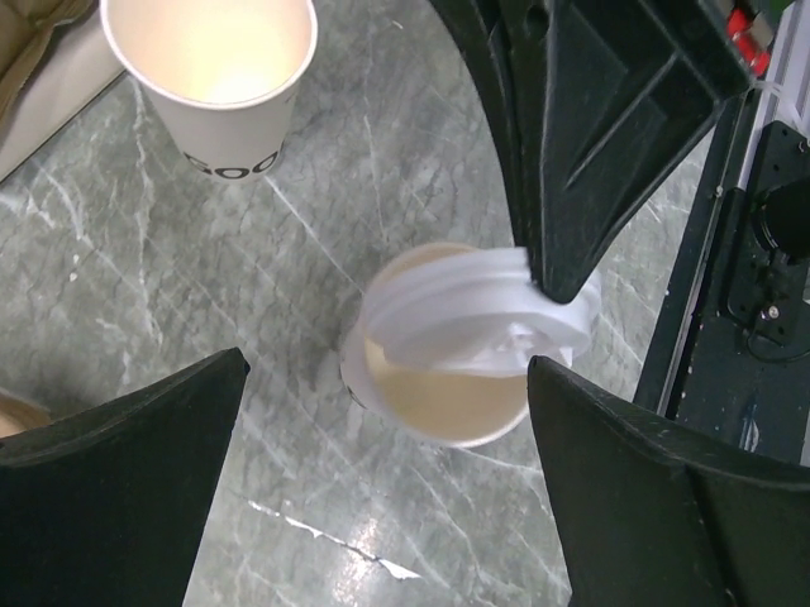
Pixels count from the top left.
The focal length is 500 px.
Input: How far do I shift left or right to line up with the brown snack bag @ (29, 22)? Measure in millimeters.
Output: Left: 184 mm.
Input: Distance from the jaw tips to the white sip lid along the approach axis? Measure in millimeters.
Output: Roughly 18 mm.
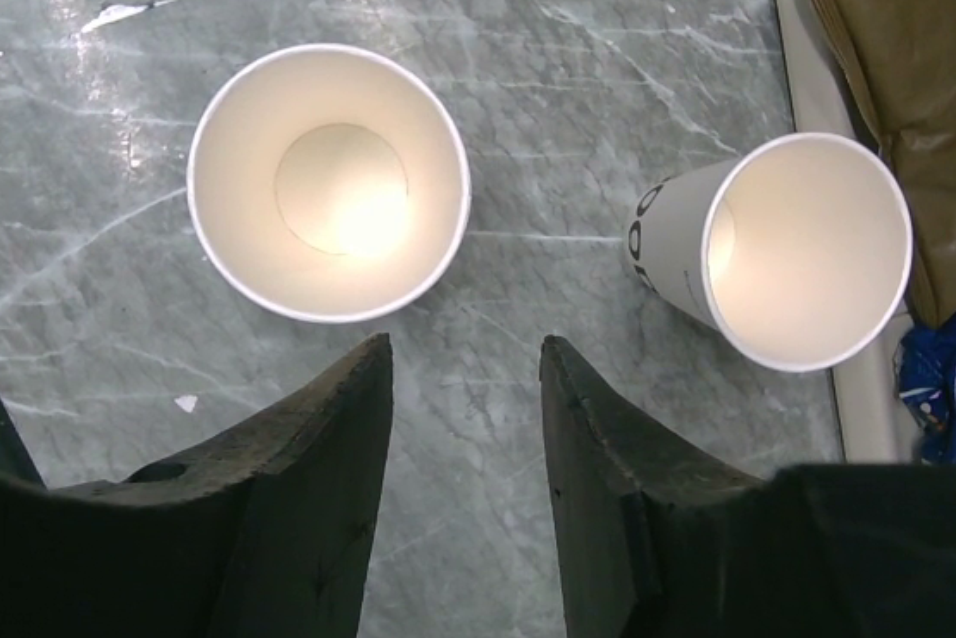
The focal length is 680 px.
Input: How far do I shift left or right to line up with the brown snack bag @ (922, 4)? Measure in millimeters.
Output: Right: 198 mm.
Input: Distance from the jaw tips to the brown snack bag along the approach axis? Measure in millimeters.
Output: Roughly 204 mm.
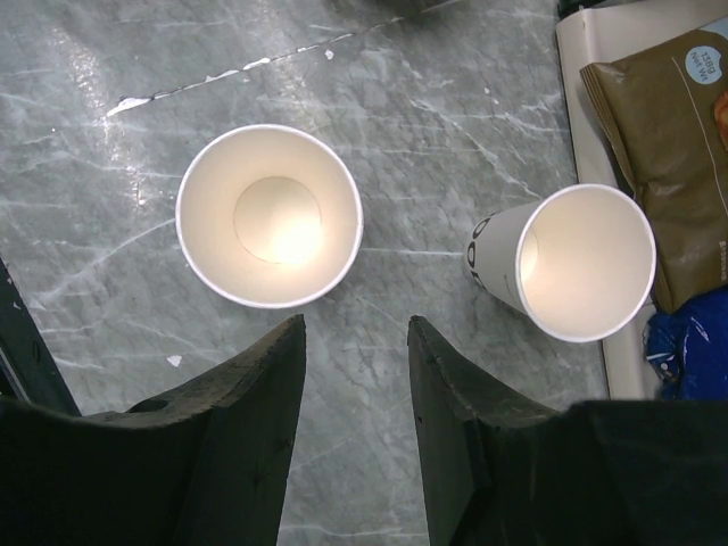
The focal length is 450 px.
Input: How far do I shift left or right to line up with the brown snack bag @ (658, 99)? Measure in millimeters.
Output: Right: 197 mm.
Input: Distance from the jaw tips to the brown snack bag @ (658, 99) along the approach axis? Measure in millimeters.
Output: Roughly 201 mm.
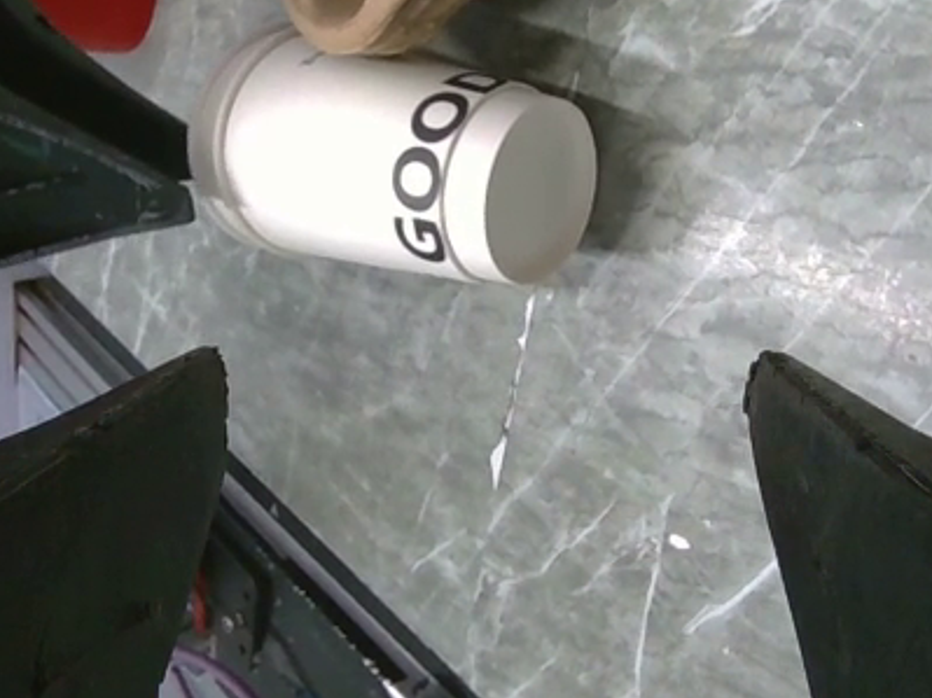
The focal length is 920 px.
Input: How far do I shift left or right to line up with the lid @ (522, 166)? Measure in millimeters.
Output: Right: 4 mm.
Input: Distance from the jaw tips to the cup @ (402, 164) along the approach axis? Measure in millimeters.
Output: Roughly 119 mm.
